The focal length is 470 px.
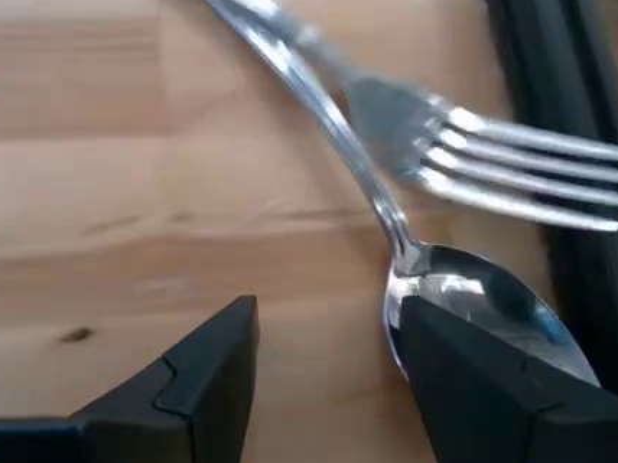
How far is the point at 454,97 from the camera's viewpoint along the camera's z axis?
0.446 ft

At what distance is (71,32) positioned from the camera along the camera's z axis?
12.0 centimetres

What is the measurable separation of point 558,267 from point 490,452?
72 mm

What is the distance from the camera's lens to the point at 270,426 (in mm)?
107

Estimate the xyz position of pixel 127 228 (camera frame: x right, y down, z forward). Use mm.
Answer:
(-44, -1, 111)

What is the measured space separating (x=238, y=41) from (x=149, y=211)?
5.4cm

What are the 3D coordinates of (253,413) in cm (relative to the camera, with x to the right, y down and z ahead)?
(-1.3, 4.2, 10.7)

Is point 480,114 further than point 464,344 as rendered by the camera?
Yes

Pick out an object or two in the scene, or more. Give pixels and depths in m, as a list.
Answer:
- metal spoon (472, 305): 0.112 m
- metal fork (513, 159): 0.121 m

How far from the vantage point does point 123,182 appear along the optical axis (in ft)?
0.37

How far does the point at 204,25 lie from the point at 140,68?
0.02 m

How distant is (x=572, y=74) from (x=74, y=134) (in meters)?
0.13

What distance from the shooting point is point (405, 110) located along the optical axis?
0.407ft

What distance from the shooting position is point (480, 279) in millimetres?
114

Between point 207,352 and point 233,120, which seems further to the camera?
point 233,120

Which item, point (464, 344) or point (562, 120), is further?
point (562, 120)

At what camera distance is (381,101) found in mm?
125

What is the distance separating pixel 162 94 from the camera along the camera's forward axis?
0.397 ft
